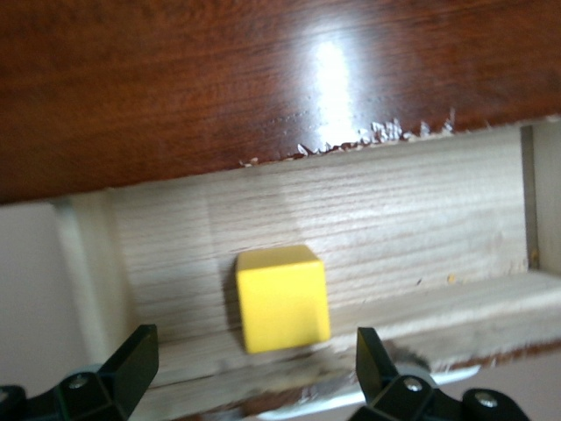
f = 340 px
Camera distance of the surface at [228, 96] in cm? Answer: 14.1
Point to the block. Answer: [282, 297]
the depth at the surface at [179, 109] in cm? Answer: 13.9
